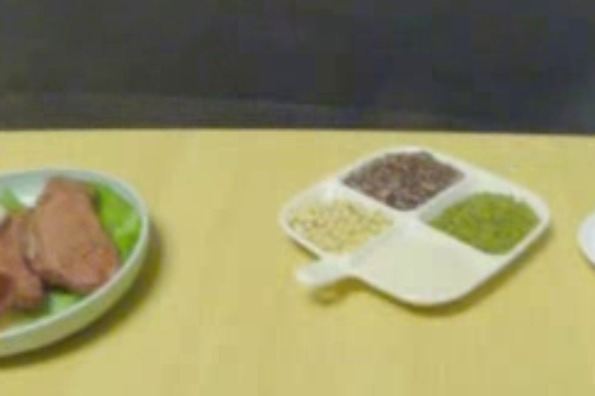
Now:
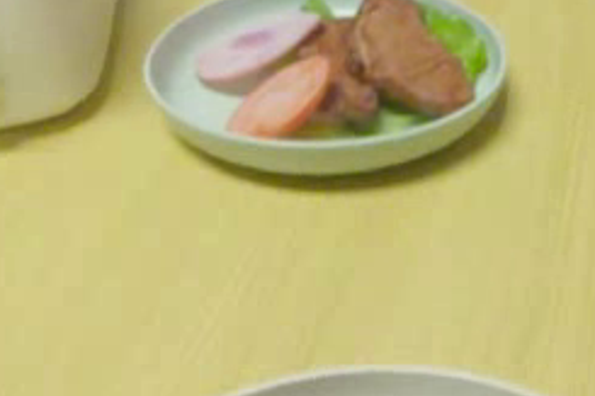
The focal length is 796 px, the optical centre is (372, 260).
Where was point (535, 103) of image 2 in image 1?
[182, 263]
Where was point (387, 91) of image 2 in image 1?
[48, 278]
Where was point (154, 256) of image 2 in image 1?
out of view
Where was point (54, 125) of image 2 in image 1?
out of view
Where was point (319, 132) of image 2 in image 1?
out of view
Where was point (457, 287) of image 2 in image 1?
out of view
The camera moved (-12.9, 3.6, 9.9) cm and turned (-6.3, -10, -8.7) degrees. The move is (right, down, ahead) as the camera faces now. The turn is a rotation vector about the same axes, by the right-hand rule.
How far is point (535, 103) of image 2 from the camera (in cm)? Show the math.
Match in image 1: (182, 263)
Lens distortion: too large to triangulate
Depth by eye: about 46.9 cm
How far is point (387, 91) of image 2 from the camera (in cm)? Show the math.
Match in image 1: (48, 278)
Lens distortion: too large to triangulate
Depth by eye: about 43.2 cm
